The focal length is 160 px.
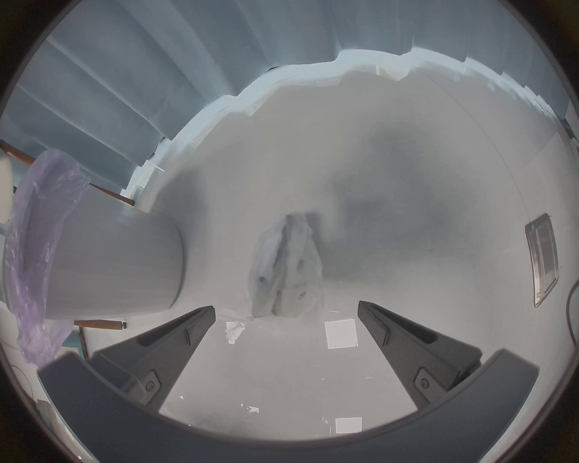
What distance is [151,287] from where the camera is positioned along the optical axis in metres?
0.171

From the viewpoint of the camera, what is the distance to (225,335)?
17.1 centimetres

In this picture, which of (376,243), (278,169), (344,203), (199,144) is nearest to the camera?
(376,243)

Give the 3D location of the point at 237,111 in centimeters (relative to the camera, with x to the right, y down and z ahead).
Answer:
(-12.5, -29.0, 30.9)

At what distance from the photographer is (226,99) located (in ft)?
1.136

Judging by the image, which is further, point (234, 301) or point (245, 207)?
point (245, 207)

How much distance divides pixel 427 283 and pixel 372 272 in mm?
58

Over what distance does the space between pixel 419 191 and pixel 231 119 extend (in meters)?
0.394

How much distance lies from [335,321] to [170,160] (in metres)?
0.553

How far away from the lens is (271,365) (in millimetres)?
142

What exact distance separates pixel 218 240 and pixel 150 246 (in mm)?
103

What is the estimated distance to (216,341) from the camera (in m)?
0.173

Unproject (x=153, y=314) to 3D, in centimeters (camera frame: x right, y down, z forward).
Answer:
(-27.6, 16.7, 23.3)

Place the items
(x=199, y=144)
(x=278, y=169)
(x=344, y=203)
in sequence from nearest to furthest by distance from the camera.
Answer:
(x=344, y=203) → (x=278, y=169) → (x=199, y=144)

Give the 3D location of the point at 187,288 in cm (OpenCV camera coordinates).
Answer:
(-16.1, 8.9, 21.3)

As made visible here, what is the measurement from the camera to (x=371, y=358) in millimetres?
113

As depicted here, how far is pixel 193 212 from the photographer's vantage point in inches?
9.93

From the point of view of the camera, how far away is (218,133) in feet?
0.999

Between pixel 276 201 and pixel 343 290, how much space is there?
12.8 centimetres

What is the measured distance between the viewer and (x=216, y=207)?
0.764 feet

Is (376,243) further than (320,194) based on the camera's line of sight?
No

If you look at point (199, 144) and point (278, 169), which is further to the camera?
point (199, 144)

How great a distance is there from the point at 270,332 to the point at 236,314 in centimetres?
4.9
